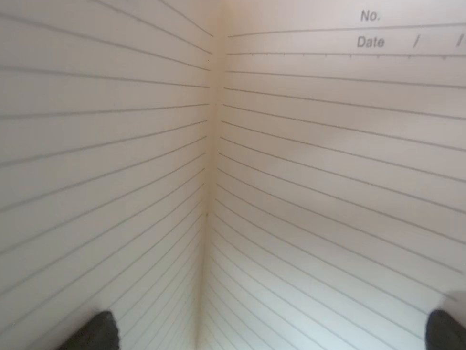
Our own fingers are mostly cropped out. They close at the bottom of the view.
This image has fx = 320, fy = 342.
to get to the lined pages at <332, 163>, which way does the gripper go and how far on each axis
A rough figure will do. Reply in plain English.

2cm right, 3cm up and 5cm forward from the fingertips.

